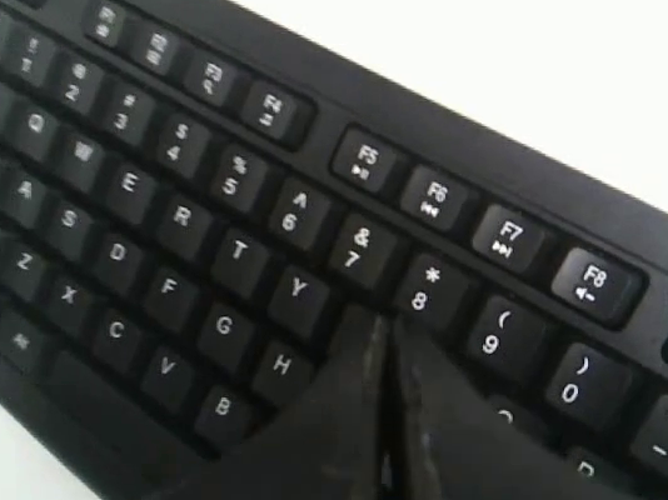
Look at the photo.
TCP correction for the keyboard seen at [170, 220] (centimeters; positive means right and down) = [-5.8, -1.4]
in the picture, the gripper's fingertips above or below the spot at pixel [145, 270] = below
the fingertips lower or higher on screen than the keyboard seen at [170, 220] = lower
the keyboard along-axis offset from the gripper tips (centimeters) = 5.7
